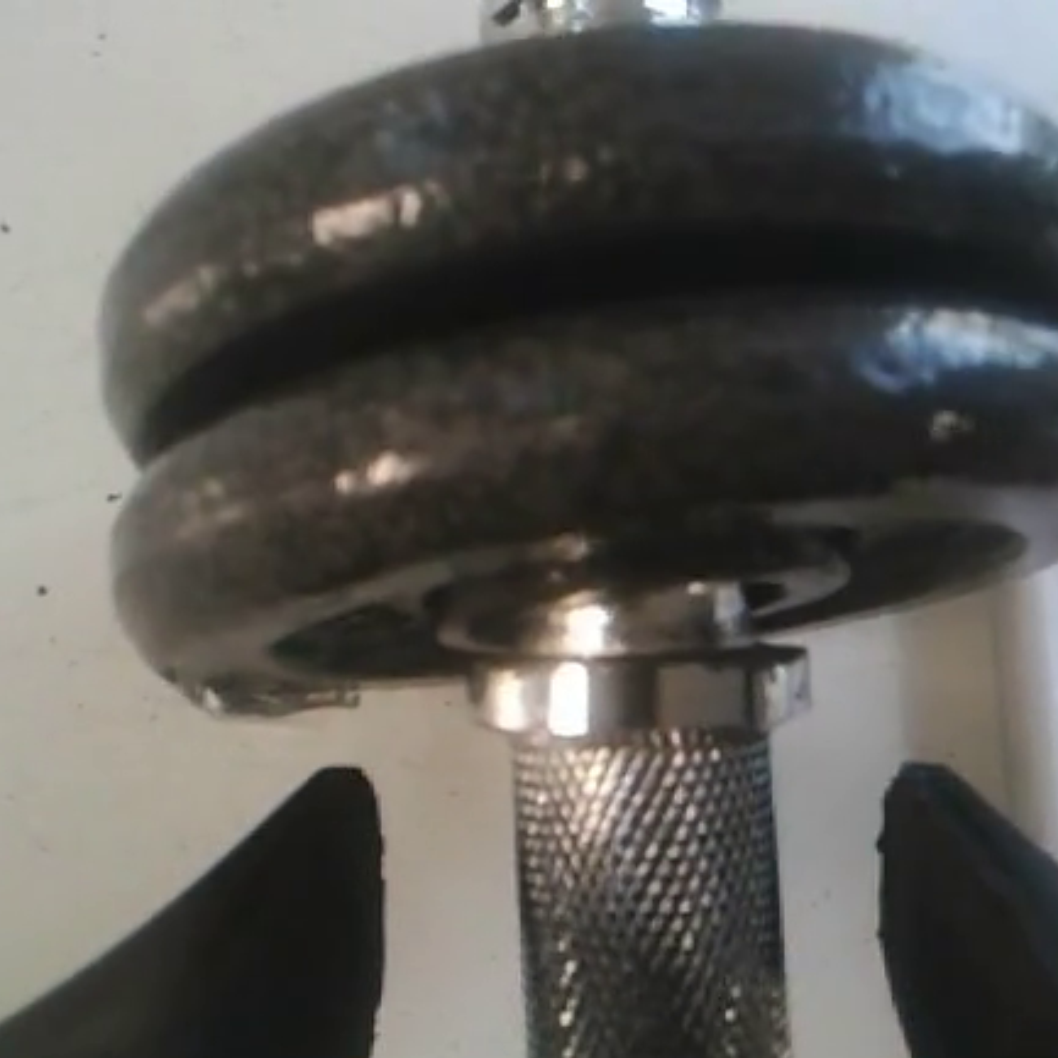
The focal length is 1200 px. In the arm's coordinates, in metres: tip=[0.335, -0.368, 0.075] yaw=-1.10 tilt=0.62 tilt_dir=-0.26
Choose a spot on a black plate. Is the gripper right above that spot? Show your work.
Black plate: at (599, 184)
Where the gripper would land: (472, 794)
Error right in the image ~ -0.028 m, ignoring height (the point only appears right of the landing spot because of the viewpoint)
Error up in the image ~ 0.047 m
Image right, in the arm's axes = (cos(yaw), sin(yaw)) = (cos(-1.10), sin(-1.10)) = (0.454, -0.891)
Image up, in the arm's axes = (-sin(yaw), cos(yaw)) = (0.891, 0.454)
Move = error right * image right + error up * image up = -0.028 * (0.454, -0.891) + 0.047 * (0.891, 0.454) = (0.029, 0.046) m
New position = tip + move = (0.335, -0.368) + (0.029, 0.046) = (0.364, -0.322) m
Length of the move = sqrt(0.029**2 + 0.046**2) = 0.054 m
Lined up (within 0.02 m)? 0.054 >= 0.02, so no
